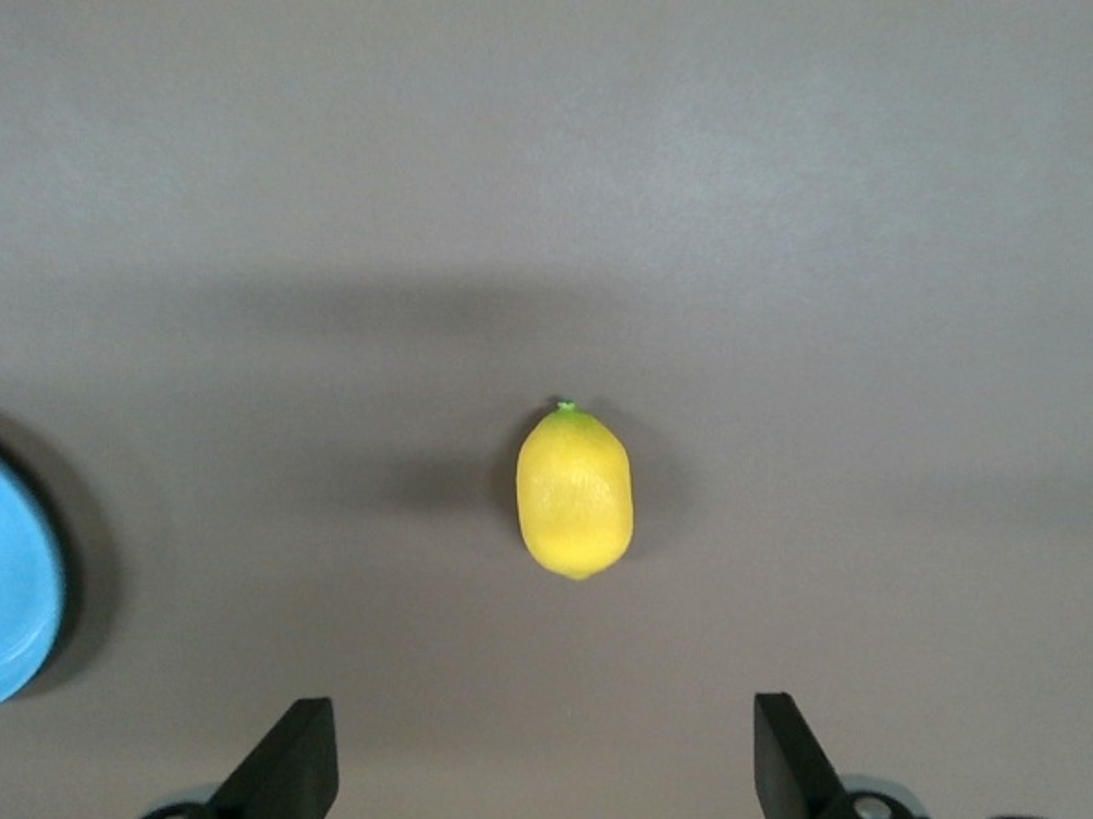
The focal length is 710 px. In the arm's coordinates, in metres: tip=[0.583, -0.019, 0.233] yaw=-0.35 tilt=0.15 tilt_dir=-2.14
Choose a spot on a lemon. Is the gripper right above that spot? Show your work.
Lemon: pixel (575, 496)
Going straight down, the gripper lands at: (579, 467)
Gap right in the image ≈ -0.002 m
Gap up in the image ≈ -0.012 m
Image right, in the arm's axes = (cos(yaw), sin(yaw)) = (cos(-0.35), sin(-0.35)) = (0.939, -0.343)
Image up, in the arm's axes = (-sin(yaw), cos(yaw)) = (0.343, 0.939)
Move = gap right × image right + gap up × image up = -0.002 × (0.939, -0.343) + (-0.012) × (0.343, 0.939) = (-0.006, -0.011) m
New position = tip + move = (0.583, -0.019) + (-0.006, -0.011) = (0.577, -0.030) m
Length of the move = √((-0.006)² + (-0.011)²) = 0.013 m
Lined up (within 0.02 m)? 0.013 < 0.02, so yes
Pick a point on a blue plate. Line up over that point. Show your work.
Blue plate: pixel (30, 553)
Going straight down, the gripper lands at: (579, 467)
Gap right in the image ≈ -0.317 m
Gap up in the image ≈ -0.061 m
Image right, in the arm's axes = (cos(yaw), sin(yaw)) = (cos(-0.35), sin(-0.35)) = (0.939, -0.343)
Image up, in the arm's axes = (-sin(yaw), cos(yaw)) = (0.343, 0.939)
Move = gap right × image right + gap up × image up = -0.317 × (0.939, -0.343) + (-0.061) × (0.343, 0.939) = (-0.319, 0.051) m
New position = tip + move = (0.583, -0.019) + (-0.319, 0.051) = (0.264, 0.032) m
Length of the move = √((-0.319)² + 0.051²) = 0.323 m
Lined up already (within 0.02 m)? 0.323 ≥ 0.02, so no
